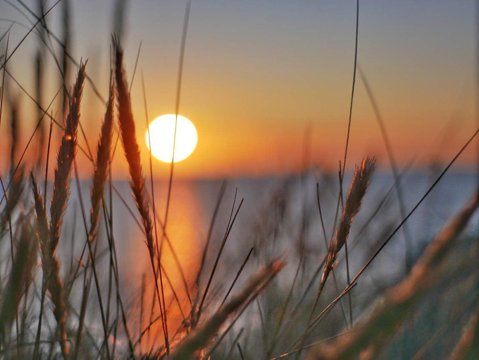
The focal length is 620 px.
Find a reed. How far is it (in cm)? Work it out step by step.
Position in the image: (137, 174)
Endpoints: (113, 40), (168, 352)
Size in pixels = sqrt((168 - 113)^2 + (352 - 40)^2) = 317 px
Real size: about 27.0 cm
Distance from the camera = focal length * real size / size in pixels = 620 * 27.0 / 317 = 52.8 cm
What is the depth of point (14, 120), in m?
0.777
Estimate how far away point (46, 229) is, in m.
0.544
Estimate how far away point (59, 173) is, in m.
0.529
